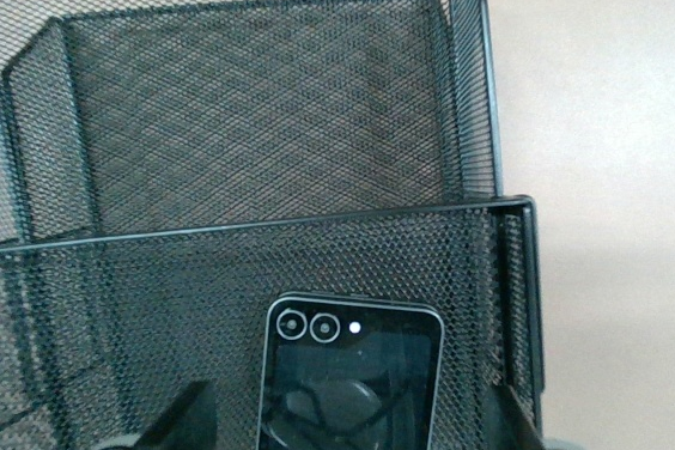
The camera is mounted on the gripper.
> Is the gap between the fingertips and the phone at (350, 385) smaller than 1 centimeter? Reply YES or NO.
NO
